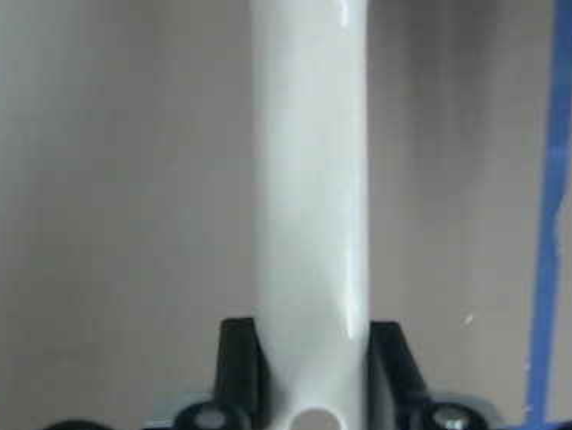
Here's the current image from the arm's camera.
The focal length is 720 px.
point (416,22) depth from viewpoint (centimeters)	25.7
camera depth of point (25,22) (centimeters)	24.5
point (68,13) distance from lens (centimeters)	24.5
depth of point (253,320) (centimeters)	15.2
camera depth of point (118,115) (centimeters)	26.1
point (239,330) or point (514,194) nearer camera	point (239,330)
